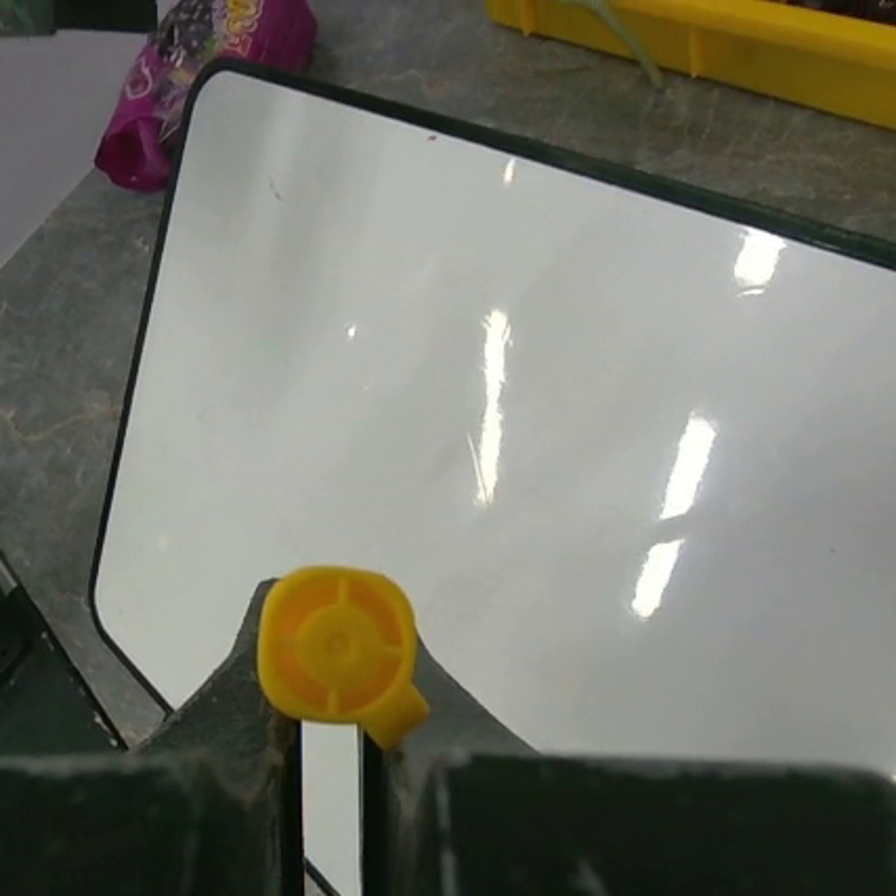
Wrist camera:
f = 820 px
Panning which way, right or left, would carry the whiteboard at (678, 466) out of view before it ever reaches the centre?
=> Left
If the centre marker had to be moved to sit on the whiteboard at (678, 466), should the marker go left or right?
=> Right
